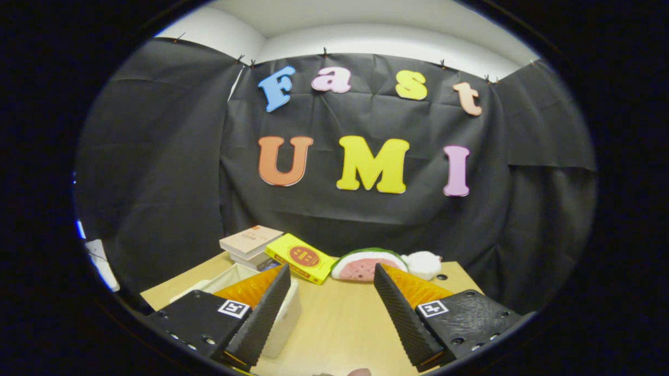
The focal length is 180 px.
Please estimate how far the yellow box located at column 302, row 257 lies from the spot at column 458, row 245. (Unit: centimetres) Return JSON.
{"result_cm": 87.8}

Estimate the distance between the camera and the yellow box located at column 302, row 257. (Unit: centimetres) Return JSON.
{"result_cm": 64.0}

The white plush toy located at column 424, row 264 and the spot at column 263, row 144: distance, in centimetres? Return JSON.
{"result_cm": 107.0}

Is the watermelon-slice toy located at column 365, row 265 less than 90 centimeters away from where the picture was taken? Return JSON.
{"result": true}

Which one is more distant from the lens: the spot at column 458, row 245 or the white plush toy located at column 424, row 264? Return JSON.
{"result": "spot at column 458, row 245"}

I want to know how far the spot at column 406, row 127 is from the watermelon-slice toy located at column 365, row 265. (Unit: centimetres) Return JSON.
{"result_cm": 77.9}

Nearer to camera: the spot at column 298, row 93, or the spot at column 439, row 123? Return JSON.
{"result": "spot at column 439, row 123"}

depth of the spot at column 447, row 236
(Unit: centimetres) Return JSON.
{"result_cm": 82.1}

